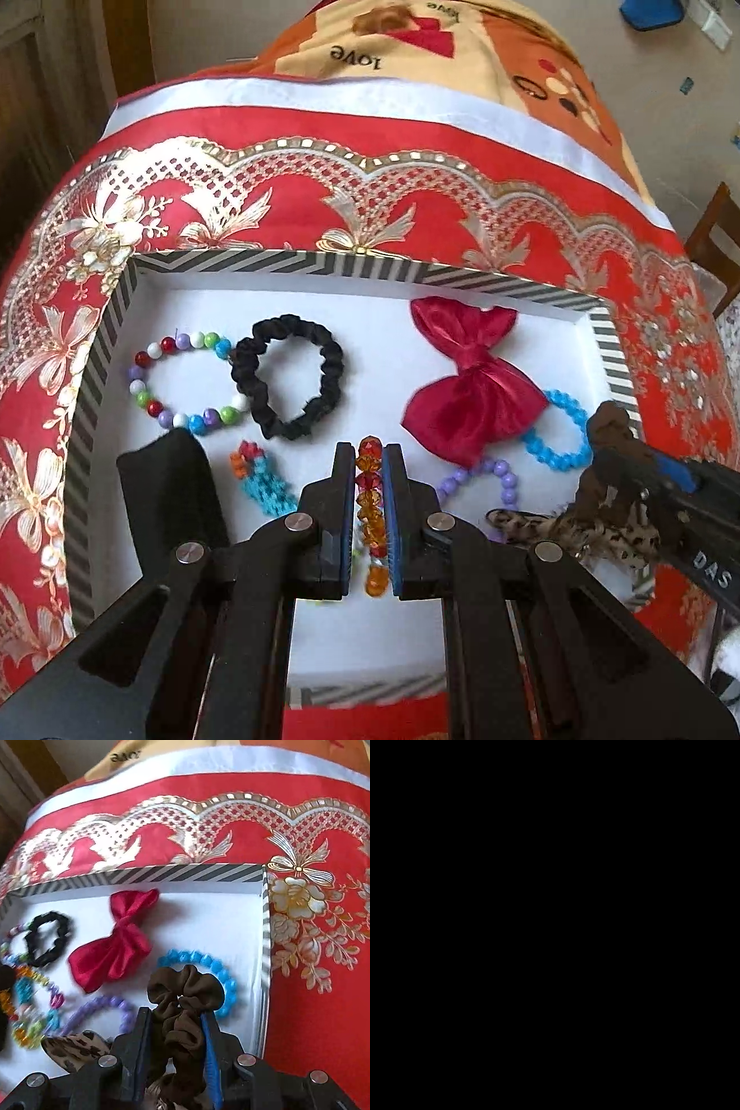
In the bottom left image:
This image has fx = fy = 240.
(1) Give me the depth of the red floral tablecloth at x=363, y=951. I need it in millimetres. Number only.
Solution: 158
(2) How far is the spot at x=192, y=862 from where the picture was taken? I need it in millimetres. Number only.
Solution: 253
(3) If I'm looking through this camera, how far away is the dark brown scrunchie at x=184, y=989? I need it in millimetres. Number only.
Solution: 119
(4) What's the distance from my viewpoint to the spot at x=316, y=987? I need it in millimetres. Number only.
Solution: 154
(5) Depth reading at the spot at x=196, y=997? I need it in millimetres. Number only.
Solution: 114
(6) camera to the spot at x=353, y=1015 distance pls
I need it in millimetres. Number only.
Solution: 135
